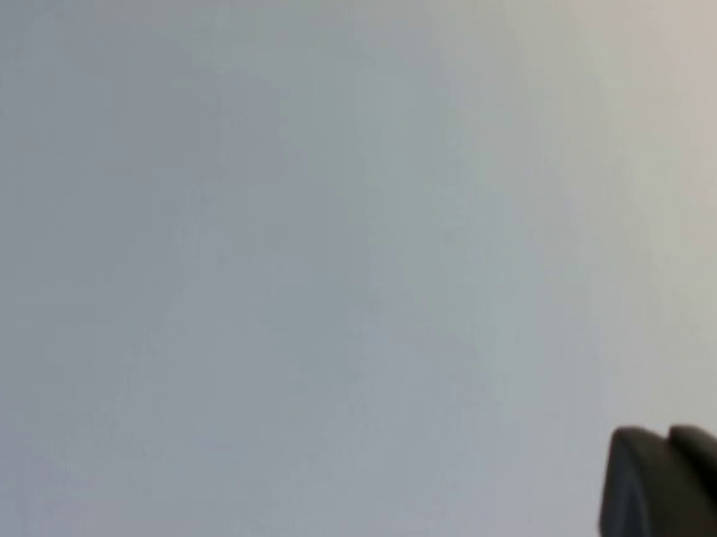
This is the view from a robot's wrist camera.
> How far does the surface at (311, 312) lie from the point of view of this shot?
15.6 inches
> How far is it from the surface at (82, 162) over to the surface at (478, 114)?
8.3 inches
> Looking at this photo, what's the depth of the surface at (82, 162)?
15.3 inches
